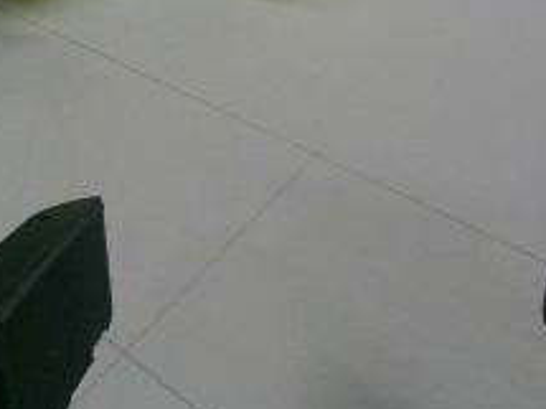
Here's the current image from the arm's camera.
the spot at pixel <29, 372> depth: 0.068 metres
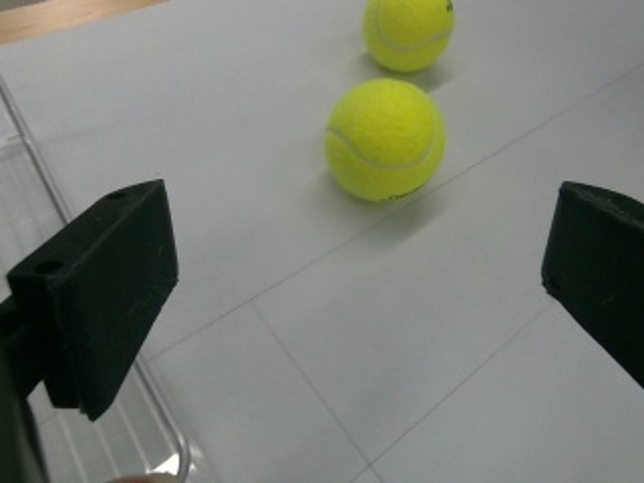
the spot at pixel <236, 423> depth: 0.181 metres
